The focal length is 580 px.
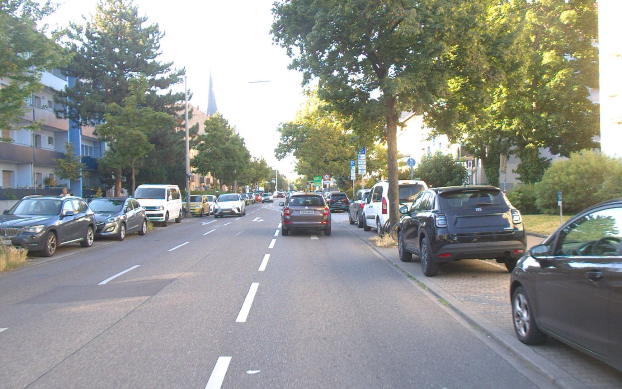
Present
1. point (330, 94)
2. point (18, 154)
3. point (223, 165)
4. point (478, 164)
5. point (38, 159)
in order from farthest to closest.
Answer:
point (223, 165), point (478, 164), point (38, 159), point (18, 154), point (330, 94)

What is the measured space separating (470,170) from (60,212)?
36.9 metres

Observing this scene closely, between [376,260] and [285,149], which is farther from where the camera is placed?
[285,149]

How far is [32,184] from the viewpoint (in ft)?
133

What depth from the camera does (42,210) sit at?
17303 millimetres

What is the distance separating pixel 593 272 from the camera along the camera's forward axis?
4509 millimetres

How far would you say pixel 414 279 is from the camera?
10221 millimetres

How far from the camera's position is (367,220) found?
2197 centimetres

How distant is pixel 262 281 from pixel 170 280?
1619 millimetres

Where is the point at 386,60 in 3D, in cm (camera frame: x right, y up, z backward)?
(210, 357, -1615)

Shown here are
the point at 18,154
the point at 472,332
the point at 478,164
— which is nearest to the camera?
the point at 472,332

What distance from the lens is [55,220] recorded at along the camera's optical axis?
15728mm

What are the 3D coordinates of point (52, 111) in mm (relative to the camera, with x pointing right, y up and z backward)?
(-20681, 6288, -46097)

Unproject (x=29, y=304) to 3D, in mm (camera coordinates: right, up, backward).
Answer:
(-4152, -1547, -8515)

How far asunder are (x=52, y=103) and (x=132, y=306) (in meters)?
43.5

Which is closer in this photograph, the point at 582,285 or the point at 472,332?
the point at 582,285

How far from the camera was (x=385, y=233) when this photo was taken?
17.4 metres

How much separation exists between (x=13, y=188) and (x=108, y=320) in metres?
37.3

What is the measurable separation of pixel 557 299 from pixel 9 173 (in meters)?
41.4

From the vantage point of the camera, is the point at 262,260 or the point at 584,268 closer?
the point at 584,268

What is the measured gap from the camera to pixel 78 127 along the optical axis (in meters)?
42.5

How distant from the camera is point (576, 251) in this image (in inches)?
203

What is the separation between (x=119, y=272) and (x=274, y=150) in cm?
5264
